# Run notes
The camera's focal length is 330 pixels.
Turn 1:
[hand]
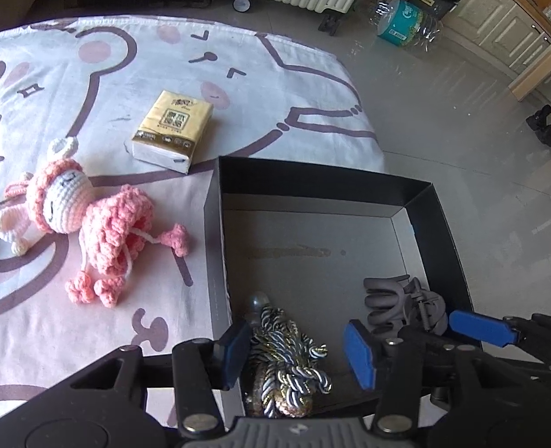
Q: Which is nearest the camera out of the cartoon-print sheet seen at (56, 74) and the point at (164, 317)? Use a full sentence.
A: The nearer to the camera, of the cartoon-print sheet seen at (56, 74) and the point at (164, 317), is the point at (164, 317).
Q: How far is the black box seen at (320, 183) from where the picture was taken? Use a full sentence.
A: The scene depth at the black box seen at (320, 183) is 25.9 cm.
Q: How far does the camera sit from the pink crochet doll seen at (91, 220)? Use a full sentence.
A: The camera sees the pink crochet doll seen at (91, 220) at a depth of 19.7 cm.
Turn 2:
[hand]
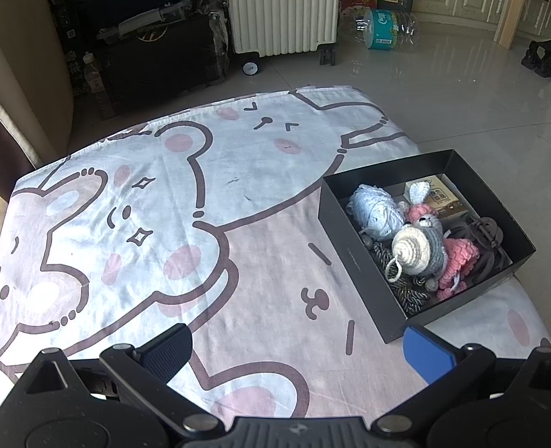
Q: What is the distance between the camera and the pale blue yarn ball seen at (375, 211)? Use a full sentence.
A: From the viewpoint of this photo, the pale blue yarn ball seen at (375, 211) is 32.6 cm away.
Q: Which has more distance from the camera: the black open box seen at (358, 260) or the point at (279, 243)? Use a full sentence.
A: Of the point at (279, 243) and the black open box seen at (358, 260), the camera is farther from the point at (279, 243).
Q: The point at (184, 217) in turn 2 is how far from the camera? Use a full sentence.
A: The scene depth at the point at (184, 217) in turn 2 is 41.0 cm.
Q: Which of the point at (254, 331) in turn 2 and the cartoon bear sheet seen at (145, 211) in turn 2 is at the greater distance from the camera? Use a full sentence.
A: Between the cartoon bear sheet seen at (145, 211) in turn 2 and the point at (254, 331) in turn 2, the one that lies farther from the camera is the cartoon bear sheet seen at (145, 211) in turn 2.
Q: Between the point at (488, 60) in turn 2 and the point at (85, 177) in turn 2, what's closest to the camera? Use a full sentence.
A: Of the point at (488, 60) in turn 2 and the point at (85, 177) in turn 2, the camera is closer to the point at (85, 177) in turn 2.
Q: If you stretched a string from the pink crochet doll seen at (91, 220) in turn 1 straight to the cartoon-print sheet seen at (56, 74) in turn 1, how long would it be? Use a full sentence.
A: Measured in 3D, the distance from the pink crochet doll seen at (91, 220) in turn 1 to the cartoon-print sheet seen at (56, 74) in turn 1 is 23.5 cm.
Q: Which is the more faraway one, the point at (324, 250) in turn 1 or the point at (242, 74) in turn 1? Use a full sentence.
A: From the camera's viewpoint, the farther of the point at (324, 250) in turn 1 and the point at (242, 74) in turn 1 is the point at (242, 74) in turn 1.
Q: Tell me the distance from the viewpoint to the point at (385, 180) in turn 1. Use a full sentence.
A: Along the camera's viewing axis, the point at (385, 180) in turn 1 is 27.1 cm out.
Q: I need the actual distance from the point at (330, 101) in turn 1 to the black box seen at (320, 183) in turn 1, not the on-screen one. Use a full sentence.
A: The segment joining the point at (330, 101) in turn 1 and the black box seen at (320, 183) in turn 1 has a length of 19.2 cm.
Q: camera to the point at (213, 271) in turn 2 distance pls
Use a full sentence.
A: The distance between the lens and the point at (213, 271) in turn 2 is 35.9 cm.
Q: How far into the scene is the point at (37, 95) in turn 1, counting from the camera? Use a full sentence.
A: The scene depth at the point at (37, 95) in turn 1 is 26.9 cm.
